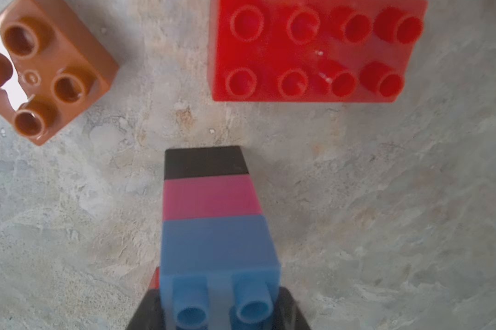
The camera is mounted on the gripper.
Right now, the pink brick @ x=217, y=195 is 30 millimeters from the gripper tips.
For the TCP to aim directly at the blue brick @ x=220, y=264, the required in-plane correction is 1 millimeter to the right and 21 millimeters up.
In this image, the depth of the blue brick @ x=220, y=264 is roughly 82 millimeters.
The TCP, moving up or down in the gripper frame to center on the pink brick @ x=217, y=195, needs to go 21 millimeters up.
